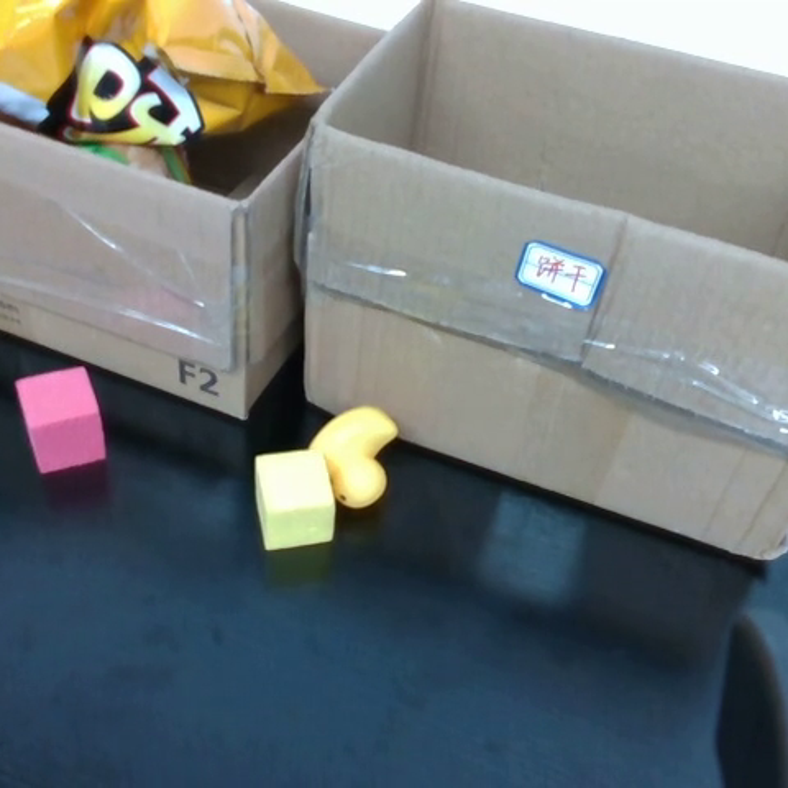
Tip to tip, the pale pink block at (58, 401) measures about 5.3 cm.
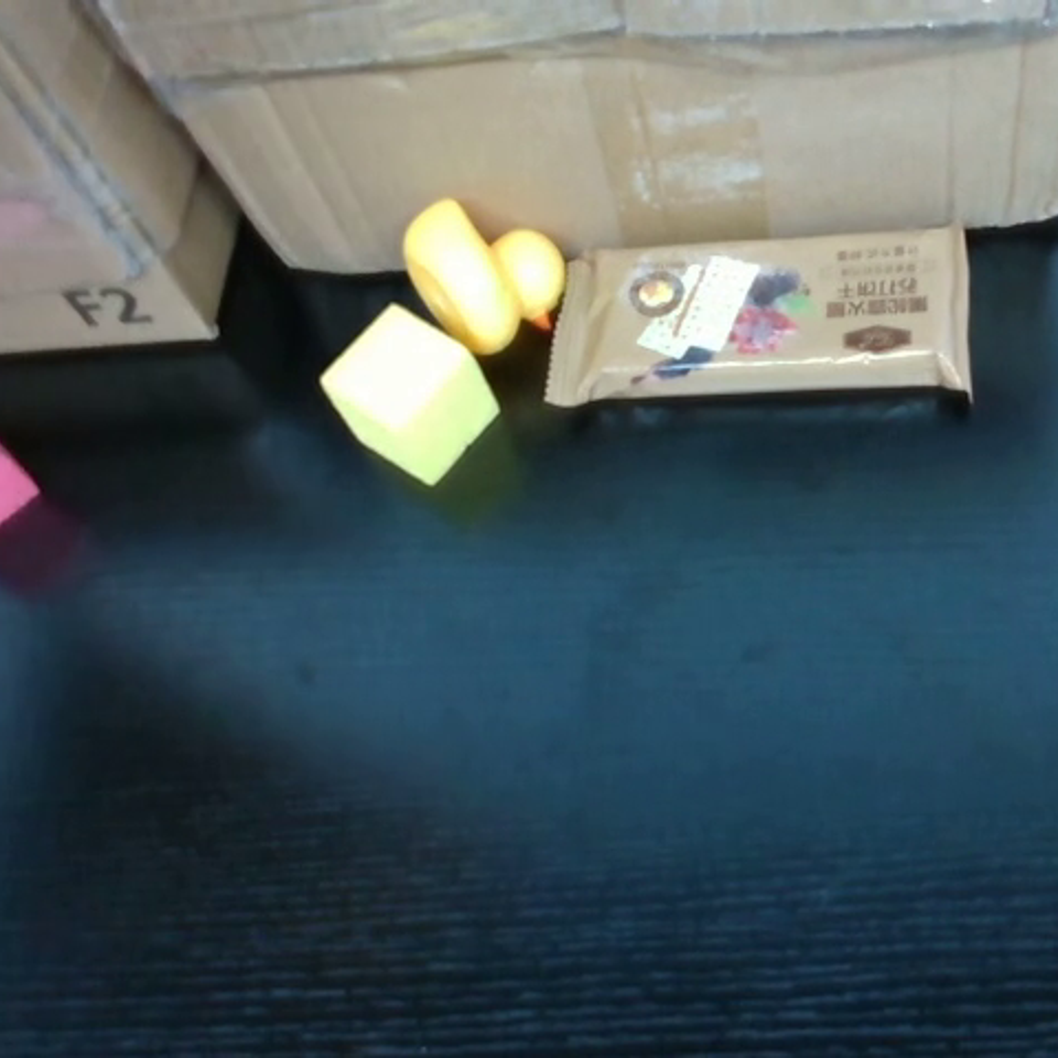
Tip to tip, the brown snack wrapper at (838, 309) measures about 13.3 cm.
